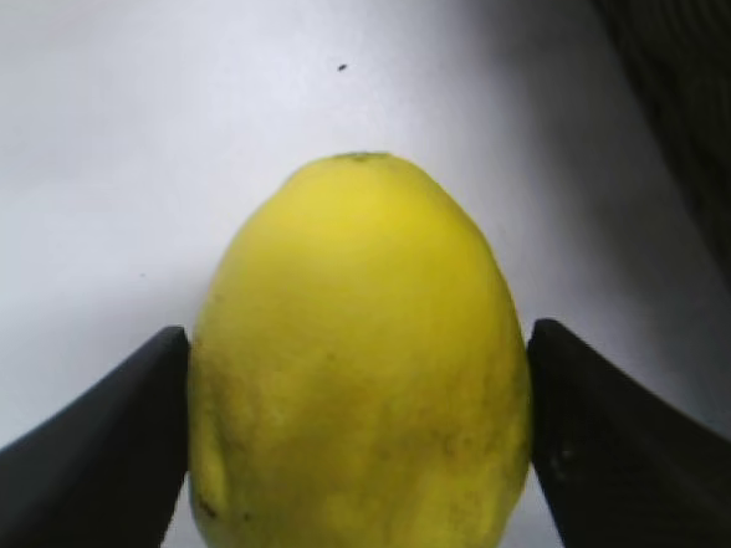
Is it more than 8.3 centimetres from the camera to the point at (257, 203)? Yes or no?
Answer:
yes
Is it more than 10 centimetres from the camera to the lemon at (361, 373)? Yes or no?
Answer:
no
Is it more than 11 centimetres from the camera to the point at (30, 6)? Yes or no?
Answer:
yes
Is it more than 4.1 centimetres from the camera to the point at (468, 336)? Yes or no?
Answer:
yes
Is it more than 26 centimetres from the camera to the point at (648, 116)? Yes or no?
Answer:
no
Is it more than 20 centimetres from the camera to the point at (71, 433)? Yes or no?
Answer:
no
